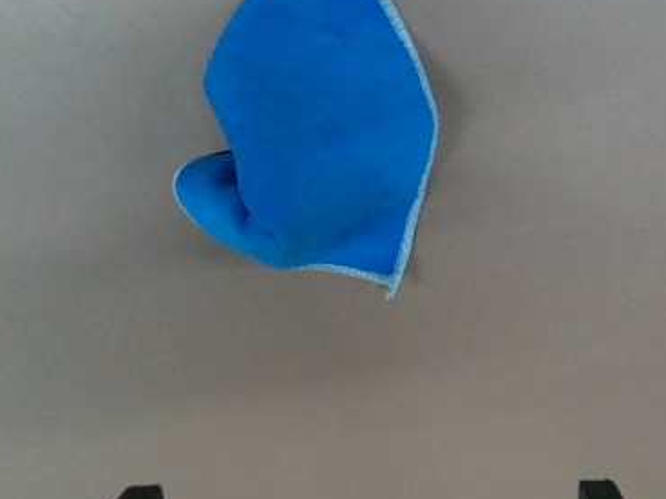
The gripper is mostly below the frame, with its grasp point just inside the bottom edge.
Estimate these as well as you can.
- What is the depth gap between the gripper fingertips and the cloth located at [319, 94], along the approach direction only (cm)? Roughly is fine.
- The approach depth from the fingertips to the cloth located at [319, 94] is about 22 cm.
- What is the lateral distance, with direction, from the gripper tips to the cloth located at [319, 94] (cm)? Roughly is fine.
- The left/right gap between the gripper fingers and the cloth located at [319, 94] measures 4 cm left.
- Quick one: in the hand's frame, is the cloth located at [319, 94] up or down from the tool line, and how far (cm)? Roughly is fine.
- The gripper's vertical error to the cloth located at [319, 94], expressed in its own frame, is 11 cm up.
